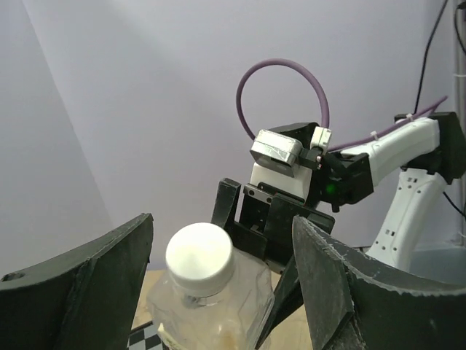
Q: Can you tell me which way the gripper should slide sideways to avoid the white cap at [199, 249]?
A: right
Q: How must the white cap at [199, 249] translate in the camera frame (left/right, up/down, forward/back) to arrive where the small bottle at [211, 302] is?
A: 0.006 metres to the right / 0.036 metres down / 0.011 metres forward
